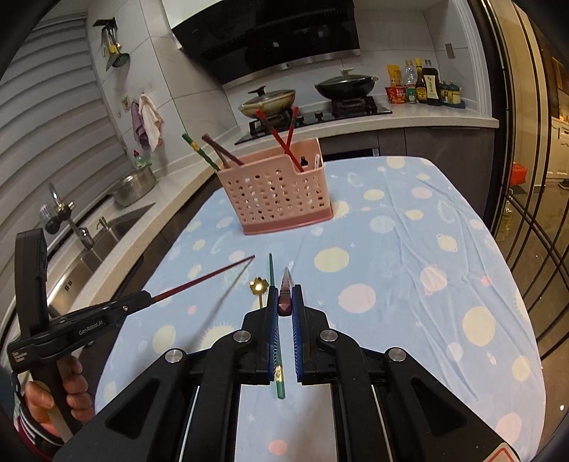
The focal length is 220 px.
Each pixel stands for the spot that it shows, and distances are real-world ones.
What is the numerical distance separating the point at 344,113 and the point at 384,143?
0.273m

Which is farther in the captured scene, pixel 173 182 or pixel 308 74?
pixel 308 74

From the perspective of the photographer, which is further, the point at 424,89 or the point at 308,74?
the point at 308,74

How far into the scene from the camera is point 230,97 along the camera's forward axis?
4.065 ft

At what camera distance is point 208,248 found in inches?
17.59

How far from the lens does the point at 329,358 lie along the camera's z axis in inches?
2.68

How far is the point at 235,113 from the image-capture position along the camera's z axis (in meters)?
1.320

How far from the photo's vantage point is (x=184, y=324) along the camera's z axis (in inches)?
11.99

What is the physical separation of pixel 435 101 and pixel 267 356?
131.5cm

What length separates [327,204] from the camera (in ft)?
1.311

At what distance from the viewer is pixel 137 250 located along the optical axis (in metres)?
0.484

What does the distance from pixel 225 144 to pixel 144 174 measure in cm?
46.9

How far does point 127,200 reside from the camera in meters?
0.833

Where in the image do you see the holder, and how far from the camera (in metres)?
(281, 193), 0.381 metres

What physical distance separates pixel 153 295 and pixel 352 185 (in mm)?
499

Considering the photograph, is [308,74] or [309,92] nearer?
[308,74]

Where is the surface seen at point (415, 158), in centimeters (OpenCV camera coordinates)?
(34.9, -21.7, 49.3)

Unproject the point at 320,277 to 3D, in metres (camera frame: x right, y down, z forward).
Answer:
(0.049, 0.055, 0.311)
